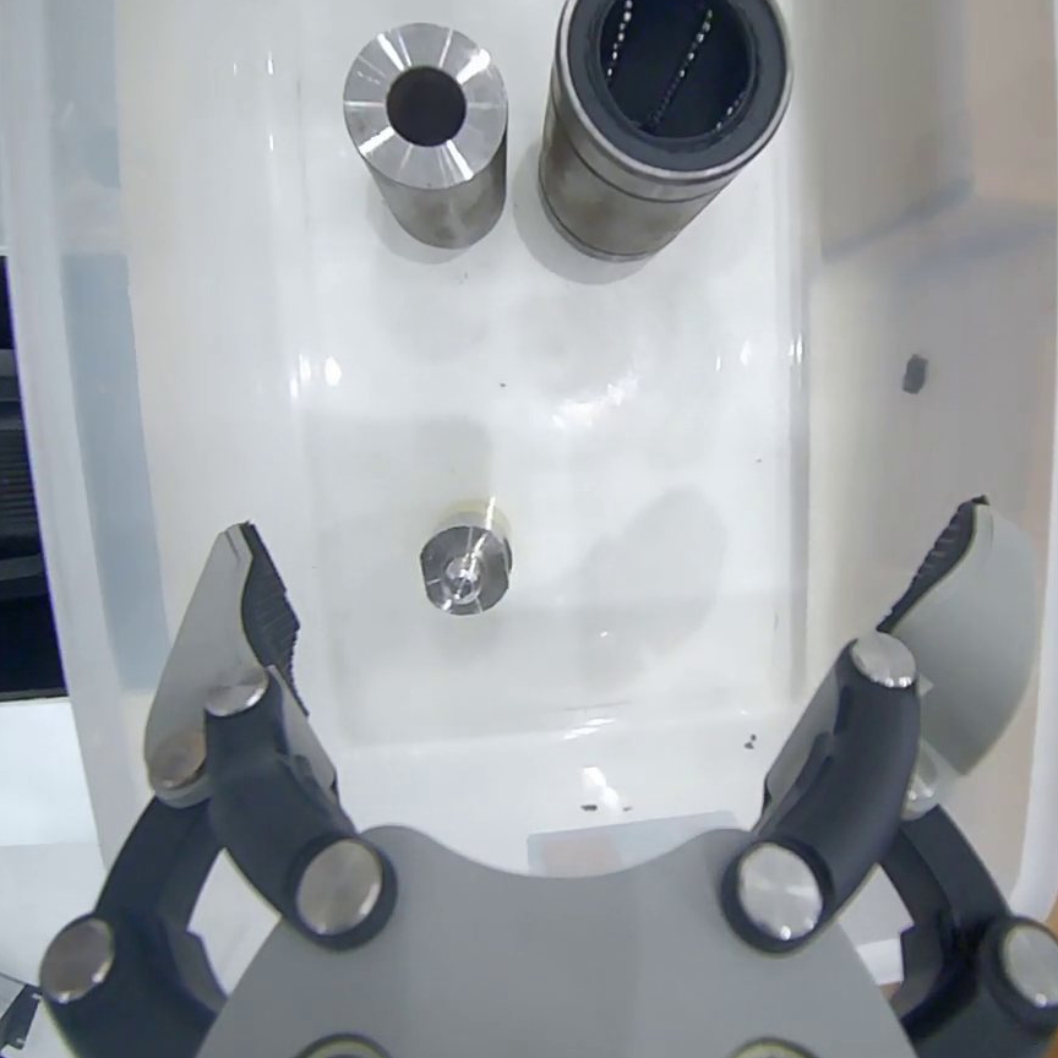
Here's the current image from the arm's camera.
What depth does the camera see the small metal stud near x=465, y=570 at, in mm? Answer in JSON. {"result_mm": 148}
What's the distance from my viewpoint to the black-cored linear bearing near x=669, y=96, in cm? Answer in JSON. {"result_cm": 15.2}
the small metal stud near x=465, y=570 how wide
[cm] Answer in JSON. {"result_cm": 2.3}
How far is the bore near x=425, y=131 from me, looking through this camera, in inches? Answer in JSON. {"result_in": 5.6}
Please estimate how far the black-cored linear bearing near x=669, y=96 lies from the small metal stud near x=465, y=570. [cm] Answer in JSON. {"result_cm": 13.6}
